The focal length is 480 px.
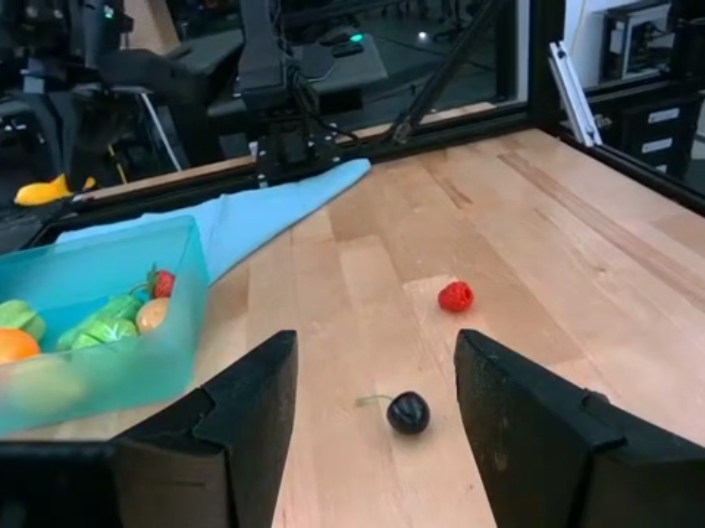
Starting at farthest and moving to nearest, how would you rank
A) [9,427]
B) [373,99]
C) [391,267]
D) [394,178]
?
1. [373,99]
2. [394,178]
3. [391,267]
4. [9,427]

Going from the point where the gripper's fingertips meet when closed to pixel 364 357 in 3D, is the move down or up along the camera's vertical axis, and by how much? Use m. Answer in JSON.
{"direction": "down", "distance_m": 0.048}

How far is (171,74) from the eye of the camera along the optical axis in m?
0.353

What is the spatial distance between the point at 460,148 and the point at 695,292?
1.256ft

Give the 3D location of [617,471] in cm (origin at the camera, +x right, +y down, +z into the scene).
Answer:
(3.1, 2.4, 5.5)

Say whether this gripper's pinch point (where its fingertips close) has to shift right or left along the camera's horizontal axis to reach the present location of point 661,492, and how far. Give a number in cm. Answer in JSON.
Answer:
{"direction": "right", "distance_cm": 2.5}

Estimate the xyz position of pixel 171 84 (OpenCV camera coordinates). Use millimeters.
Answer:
(-138, -137, 357)

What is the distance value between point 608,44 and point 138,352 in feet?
11.875

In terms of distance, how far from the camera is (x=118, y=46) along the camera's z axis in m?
0.364

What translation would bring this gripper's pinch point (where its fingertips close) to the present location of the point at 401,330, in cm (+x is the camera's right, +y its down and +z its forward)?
(3.1, 3.1, 25.8)

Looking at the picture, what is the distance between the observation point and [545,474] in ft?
0.229

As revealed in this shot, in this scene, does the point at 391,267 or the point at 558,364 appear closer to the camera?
the point at 558,364

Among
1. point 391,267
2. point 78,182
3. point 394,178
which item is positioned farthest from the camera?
point 394,178

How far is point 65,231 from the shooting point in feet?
2.142

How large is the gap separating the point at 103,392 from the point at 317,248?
0.801 feet

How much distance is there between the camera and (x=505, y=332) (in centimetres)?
34.7

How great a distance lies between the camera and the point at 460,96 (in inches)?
136.52

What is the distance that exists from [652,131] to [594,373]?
550mm

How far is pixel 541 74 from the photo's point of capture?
2.141 feet

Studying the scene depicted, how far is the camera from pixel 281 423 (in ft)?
0.283

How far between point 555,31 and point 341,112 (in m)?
0.413

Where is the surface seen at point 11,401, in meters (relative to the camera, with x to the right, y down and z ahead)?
(-0.239, 0.096, 0.321)

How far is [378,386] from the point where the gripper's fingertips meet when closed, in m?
0.222

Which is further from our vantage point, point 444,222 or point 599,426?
point 444,222

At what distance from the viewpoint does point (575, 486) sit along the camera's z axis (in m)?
0.063

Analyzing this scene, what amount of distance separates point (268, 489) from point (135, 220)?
64.5 cm

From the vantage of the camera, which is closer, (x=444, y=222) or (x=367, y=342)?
(x=367, y=342)
